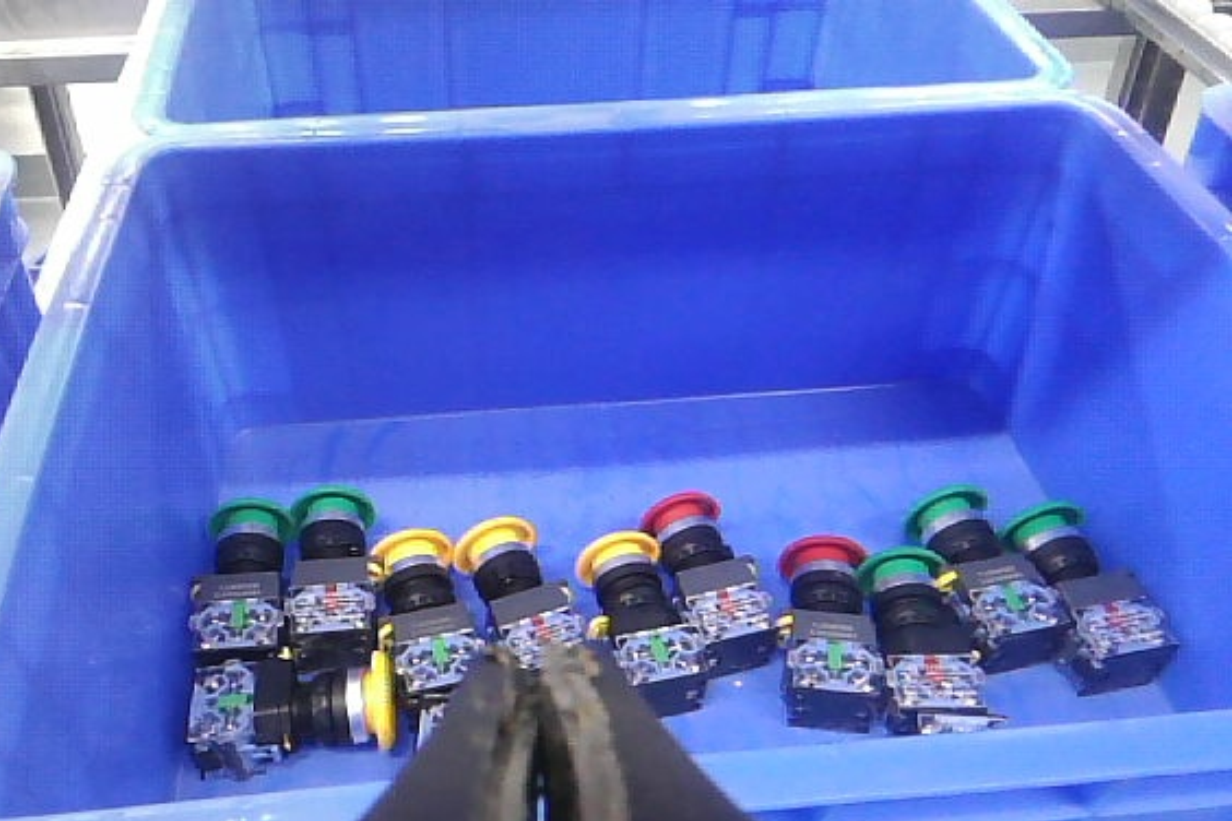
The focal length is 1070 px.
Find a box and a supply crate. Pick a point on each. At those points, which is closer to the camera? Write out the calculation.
Box: pixel (818, 315), depth ≈ 54.0 cm
Supply crate: pixel (254, 60), depth ≈ 69.7 cm
Compare the depths: 54.0 < 69.7
Closer to the camera: box
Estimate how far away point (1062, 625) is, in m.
0.43
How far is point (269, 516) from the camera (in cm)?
47.3
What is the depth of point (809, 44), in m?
0.77
